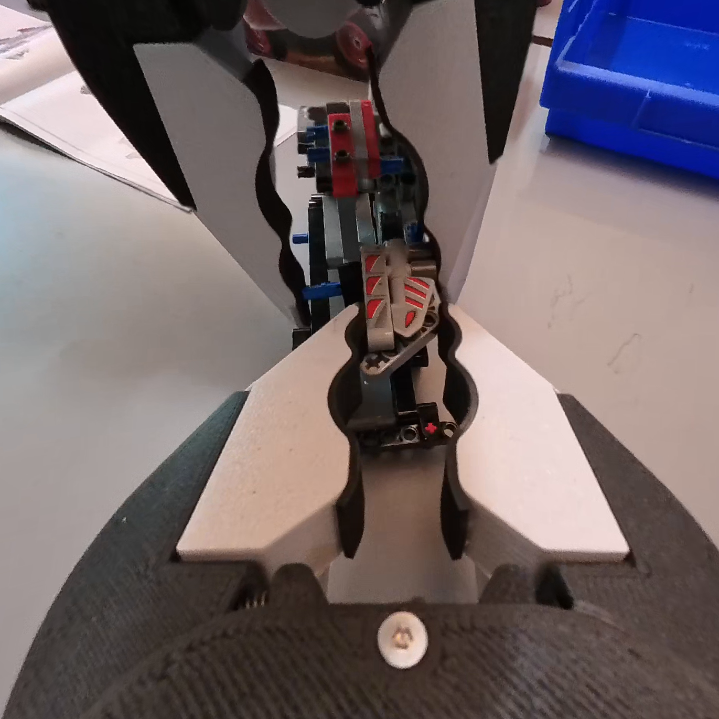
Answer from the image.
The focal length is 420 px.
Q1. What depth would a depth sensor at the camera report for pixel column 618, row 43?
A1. about 371 mm

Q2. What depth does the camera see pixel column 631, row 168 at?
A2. about 274 mm

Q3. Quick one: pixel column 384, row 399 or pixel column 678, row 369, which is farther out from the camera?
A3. pixel column 678, row 369

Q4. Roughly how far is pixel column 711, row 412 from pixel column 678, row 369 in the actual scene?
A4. about 24 mm

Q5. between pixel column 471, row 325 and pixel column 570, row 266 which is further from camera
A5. pixel column 570, row 266

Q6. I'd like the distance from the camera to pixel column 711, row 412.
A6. about 177 mm

